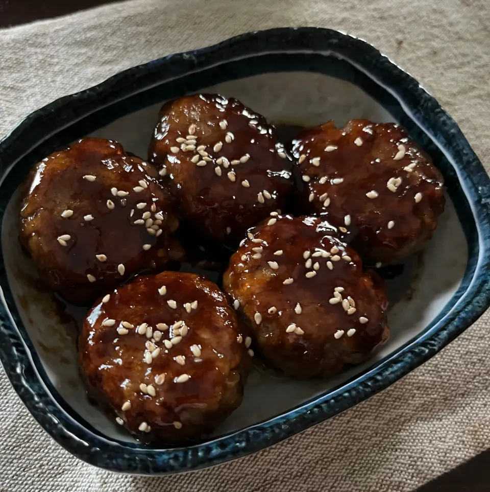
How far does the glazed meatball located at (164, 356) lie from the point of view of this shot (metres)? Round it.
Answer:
0.22 meters
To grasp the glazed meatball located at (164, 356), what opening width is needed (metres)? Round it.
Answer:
0.05 meters
